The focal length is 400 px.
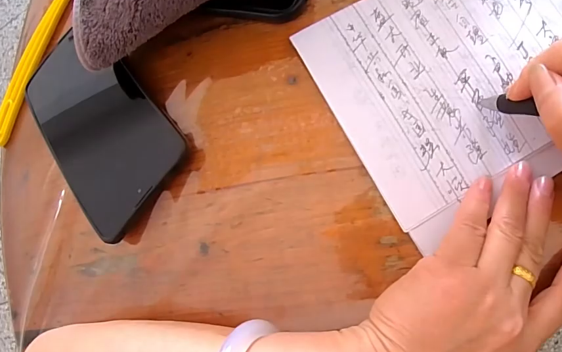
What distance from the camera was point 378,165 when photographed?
0.212 meters

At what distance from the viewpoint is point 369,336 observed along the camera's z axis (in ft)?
0.529

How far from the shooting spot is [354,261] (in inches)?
8.32

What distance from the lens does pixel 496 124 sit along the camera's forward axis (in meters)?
0.204

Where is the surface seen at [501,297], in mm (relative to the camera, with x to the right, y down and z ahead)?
(96, 53, 152)

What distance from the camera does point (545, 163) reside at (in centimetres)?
19.5

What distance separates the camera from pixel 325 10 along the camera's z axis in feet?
0.777

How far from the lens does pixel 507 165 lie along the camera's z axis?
0.655 feet

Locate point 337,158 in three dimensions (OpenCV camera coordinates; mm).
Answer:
(31, -10, 221)

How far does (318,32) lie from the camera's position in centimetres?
22.7

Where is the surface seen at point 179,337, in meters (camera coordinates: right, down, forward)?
(-0.052, 0.071, 0.178)

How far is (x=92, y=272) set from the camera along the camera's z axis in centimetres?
24.3
